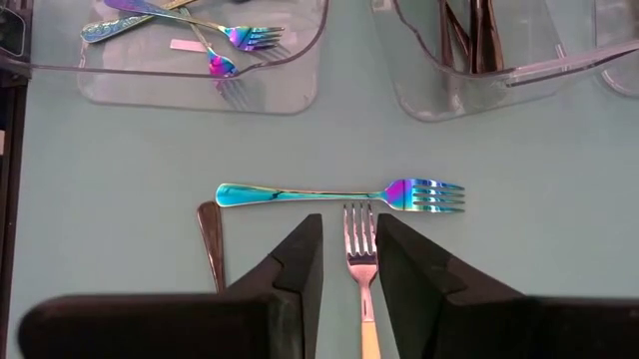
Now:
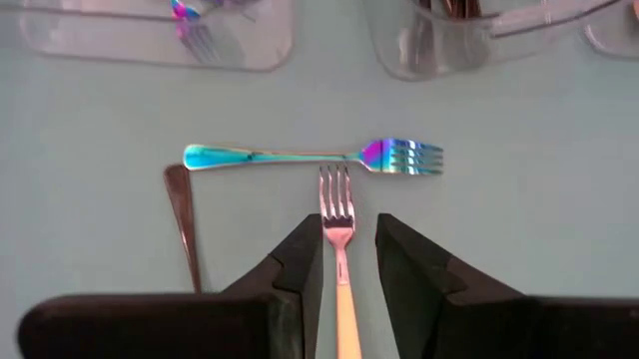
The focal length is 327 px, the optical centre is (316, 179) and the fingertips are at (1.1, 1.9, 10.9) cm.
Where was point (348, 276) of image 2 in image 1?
[372, 313]
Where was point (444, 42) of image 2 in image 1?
[463, 92]
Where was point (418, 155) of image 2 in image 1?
[440, 193]
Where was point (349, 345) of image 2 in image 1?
out of view
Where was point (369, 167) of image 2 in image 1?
[393, 205]
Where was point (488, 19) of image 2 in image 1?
[504, 73]
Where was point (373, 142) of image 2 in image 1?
[396, 181]
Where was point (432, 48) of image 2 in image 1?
[451, 96]
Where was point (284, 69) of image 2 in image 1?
[308, 112]
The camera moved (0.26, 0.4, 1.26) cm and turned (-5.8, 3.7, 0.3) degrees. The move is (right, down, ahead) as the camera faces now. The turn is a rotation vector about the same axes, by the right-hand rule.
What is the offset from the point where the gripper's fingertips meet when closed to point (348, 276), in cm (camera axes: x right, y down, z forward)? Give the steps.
Same point in image 1: (372, 313)
Lens distortion: small
Corrected for the turn = (372, 313) rotated by (5.8, -3.7, -0.3) degrees = (349, 275)
Parallax in x = 349 − 348 = 1 px, too small to triangulate
Estimated depth ≈ 25.0 cm
Right of the camera = (x − centre x) × depth ÷ focal length = (348 − 316) × 25.0 ÷ 327 = 2.4 cm
Down from the camera = (y − centre y) × depth ÷ focal length = (276 − 179) × 25.0 ÷ 327 = 7.4 cm
Offset = (right, down, depth) − fingertips = (2.4, 7.4, 25.0) − (1.1, 1.9, 10.9) = (1.3, 5.5, 14.1) cm
Is that point where the fingertips would close? no
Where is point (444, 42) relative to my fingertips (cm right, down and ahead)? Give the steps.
Same point in image 1: (463, 92)
Lens distortion: small, but the parallax is too slight for a reliable depth
Estimated depth ≈ 26.4 cm
Right of the camera ≈ 10.5 cm
Down from the camera ≈ -11.2 cm
Offset = (right, down, depth) − fingertips = (10.5, -11.2, 26.4) − (1.1, 1.9, 10.9) = (9.4, -13.1, 15.5) cm
Is that point where the fingertips would close? no
